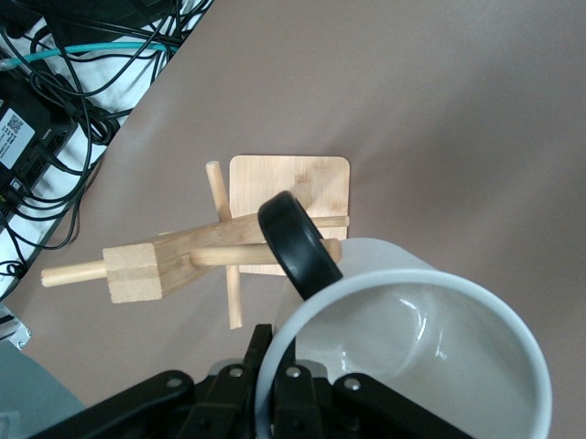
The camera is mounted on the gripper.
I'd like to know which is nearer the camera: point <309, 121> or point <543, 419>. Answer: point <543, 419>
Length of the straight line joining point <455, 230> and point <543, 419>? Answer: around 347 mm
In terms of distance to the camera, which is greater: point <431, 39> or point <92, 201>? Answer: point <92, 201>
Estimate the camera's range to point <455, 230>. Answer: around 451 mm
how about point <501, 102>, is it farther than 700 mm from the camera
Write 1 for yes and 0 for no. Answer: 0
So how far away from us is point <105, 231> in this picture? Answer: around 535 mm
